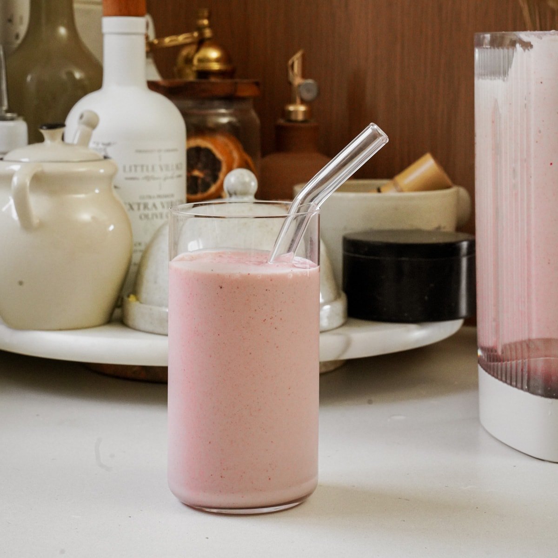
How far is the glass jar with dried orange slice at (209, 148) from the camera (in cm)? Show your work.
Edge pixels: (204, 79), (204, 200)
Physical size ≈ 9.1 cm
Size in pixels = 200 - 79 = 121 px
Focal length ≈ 1720 px
Depth = focal length × physical size / size in pixels = 1720 × 9.1 / 121 = 129.4 cm
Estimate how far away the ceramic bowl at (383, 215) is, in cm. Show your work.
Edge pixels: (330, 259), (468, 192)
Physical size ≈ 10.8 cm
Size in pixels = √((468 - 330)² + (259 - 192)²) = 153 px
Depth = focal length × physical size / size in pixels = 1720 × 10.8 / 153 = 121.4 cm
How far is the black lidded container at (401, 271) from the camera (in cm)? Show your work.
Edge pixels: (342, 276), (475, 276)
Physical size ≈ 8.9 cm
Size in pixels = 475 - 342 = 133 px
Depth = focal length × physical size / size in pixels = 1720 × 8.9 / 133 = 115.1 cm
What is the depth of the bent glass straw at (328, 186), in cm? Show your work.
Edge pixels: (378, 126), (268, 260)
Physical size ≈ 9.5 cm
Size in pixels = √((378 - 268)² + (260 - 126)²) = 173 px
Depth = focal length × physical size / size in pixels = 1720 × 9.5 / 173 = 94.5 cm
